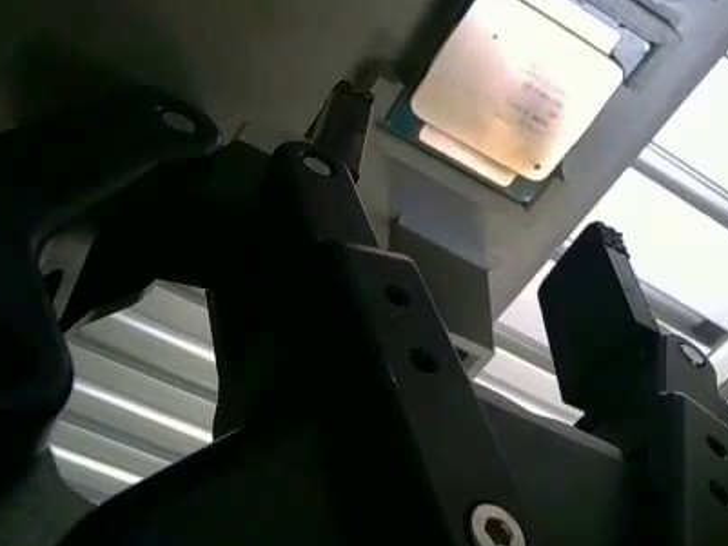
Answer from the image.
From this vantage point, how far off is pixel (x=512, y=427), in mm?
Close to 87 millimetres.
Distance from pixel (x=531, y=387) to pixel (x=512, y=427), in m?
Roughly 0.178 metres in a straight line.
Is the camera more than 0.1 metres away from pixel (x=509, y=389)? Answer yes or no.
yes
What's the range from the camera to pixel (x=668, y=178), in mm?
Around 204 millimetres.
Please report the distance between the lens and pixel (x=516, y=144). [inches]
I'd estimate 7.0 inches.
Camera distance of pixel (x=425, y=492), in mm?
It's roughly 64 millimetres from the lens.
